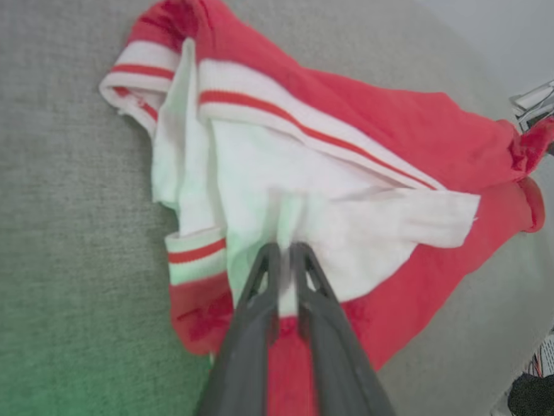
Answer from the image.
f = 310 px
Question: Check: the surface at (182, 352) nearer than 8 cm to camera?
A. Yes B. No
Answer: B.

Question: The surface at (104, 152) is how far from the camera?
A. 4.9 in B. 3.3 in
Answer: A.

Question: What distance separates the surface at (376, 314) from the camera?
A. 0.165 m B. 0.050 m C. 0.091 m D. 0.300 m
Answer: A.

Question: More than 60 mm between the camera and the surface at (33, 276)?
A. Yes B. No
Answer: A.

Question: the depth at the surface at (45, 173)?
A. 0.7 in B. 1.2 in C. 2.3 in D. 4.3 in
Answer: D.

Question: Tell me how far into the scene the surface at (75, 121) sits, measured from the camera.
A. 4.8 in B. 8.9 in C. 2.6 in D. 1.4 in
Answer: A.

